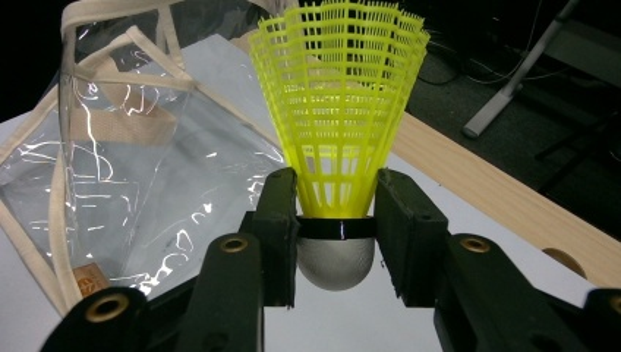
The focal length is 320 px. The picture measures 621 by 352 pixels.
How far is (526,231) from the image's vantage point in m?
0.354

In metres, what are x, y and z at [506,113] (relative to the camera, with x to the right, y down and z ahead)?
(0.887, -0.280, 1.432)

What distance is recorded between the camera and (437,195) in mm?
348

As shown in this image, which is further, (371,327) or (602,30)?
(602,30)

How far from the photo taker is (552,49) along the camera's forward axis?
127.1cm

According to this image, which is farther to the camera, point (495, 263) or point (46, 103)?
point (46, 103)

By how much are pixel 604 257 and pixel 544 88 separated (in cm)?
157.0

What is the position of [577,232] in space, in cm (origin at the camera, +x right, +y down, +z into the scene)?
(30.3, 6.4, 35.7)

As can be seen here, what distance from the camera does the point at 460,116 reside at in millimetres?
1399

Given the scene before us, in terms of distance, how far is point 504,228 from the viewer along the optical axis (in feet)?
1.079

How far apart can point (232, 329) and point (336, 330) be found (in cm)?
23.9

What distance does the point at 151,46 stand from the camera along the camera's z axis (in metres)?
0.297

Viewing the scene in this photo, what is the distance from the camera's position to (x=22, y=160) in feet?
0.989

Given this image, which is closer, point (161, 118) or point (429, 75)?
point (161, 118)

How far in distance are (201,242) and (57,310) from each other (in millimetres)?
117

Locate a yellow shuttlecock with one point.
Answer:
[337,132]

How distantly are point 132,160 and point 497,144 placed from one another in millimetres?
1378

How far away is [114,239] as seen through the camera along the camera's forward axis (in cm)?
28.8
